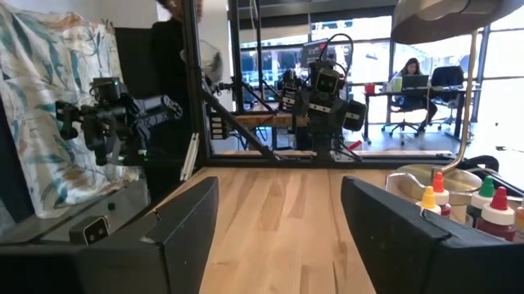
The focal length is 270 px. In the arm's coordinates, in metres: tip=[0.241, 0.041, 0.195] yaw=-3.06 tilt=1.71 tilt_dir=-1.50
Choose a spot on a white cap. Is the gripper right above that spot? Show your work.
White cap: at (501, 217)
Spot straight below the gripper: below the picture
Error right in the picture ≈ 0.249 m
Error up in the picture ≈ 0.169 m
Picture right, in the arm's axes = (cos(yaw), sin(yaw)) = (cos(-3.06), sin(-3.06)) = (-0.997, -0.082)
Picture up, in the arm's axes = (-sin(yaw), cos(yaw)) = (0.082, -0.997)
Move = error right * picture right + error up * picture up = 0.249 * (-0.997, -0.082) + 0.169 * (0.082, -0.997) = (-0.234, -0.189) m
Goal = tip + move = (0.241, 0.041) + (-0.234, -0.189) = (0.007, -0.148) m
Length of the move = sqrt((-0.234)^2 + (-0.189)^2) = 0.301 m
Lined up (within 0.02 m)? 0.301 >= 0.02, so no
